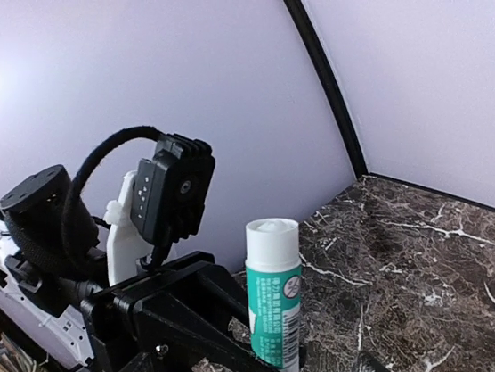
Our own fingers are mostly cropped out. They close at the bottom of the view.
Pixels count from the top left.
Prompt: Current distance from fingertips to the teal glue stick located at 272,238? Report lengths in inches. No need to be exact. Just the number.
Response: 2

